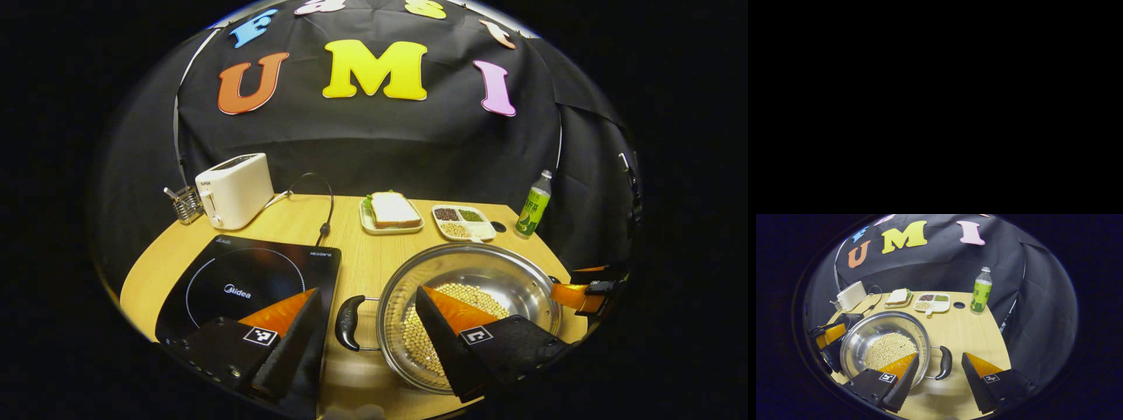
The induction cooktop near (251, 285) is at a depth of 19.1 centimetres.
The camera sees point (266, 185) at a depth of 47.0 centimetres.
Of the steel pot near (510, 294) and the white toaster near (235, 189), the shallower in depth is the steel pot.
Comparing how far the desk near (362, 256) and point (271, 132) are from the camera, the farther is point (271, 132).
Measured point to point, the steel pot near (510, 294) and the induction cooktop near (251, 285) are 37.5 centimetres apart.
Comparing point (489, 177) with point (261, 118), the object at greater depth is point (489, 177).
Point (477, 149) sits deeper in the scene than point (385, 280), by 27.1 centimetres.
